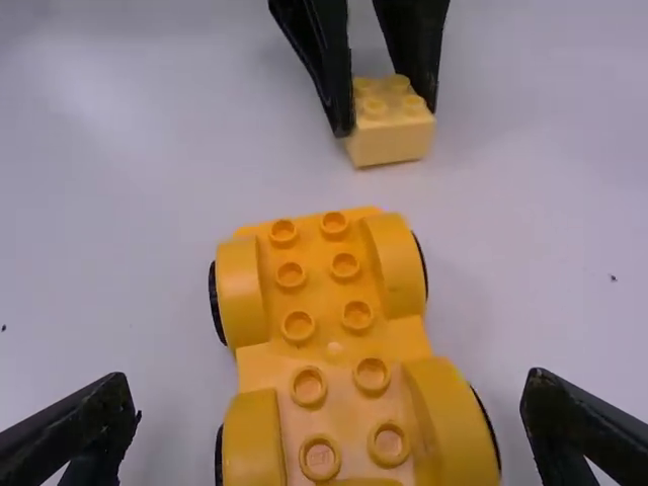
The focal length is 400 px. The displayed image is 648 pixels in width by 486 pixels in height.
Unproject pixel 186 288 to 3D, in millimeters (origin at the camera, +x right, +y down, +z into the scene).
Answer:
(-49, 14, 140)

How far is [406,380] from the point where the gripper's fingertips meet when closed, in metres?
0.02

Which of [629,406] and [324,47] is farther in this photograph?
[324,47]

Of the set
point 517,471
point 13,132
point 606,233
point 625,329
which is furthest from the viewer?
point 13,132

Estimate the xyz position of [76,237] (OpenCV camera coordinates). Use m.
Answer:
(-0.097, -0.004, 0.154)

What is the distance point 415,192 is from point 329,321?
78mm

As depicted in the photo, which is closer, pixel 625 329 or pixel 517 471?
pixel 517 471

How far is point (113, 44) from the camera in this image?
240mm

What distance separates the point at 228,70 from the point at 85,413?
0.637 feet

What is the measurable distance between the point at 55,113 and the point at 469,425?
231mm

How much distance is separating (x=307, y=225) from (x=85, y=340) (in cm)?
8.2

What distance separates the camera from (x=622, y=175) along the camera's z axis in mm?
167

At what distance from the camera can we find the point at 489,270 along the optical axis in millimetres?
141

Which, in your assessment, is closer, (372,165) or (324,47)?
(324,47)

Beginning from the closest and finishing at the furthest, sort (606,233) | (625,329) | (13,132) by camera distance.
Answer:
(625,329), (606,233), (13,132)

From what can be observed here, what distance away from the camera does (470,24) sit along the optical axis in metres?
0.24

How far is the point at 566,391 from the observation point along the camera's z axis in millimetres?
78

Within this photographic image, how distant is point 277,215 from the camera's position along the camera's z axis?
158mm

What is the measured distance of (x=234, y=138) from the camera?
0.19 metres

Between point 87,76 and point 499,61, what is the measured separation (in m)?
0.23

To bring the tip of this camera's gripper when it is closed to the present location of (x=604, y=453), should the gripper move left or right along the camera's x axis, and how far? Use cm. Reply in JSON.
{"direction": "right", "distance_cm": 4.7}

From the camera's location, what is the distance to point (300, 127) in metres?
0.19

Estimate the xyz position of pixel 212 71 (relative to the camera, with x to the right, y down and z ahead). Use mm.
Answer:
(-63, -98, 220)

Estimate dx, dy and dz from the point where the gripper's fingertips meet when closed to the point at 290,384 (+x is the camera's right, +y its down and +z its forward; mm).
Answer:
(-9, -2, 1)

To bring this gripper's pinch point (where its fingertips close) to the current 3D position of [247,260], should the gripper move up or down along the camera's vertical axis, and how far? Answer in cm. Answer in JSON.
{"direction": "up", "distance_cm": 3.1}

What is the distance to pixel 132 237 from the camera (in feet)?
0.50

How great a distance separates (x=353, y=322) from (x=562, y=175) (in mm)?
121
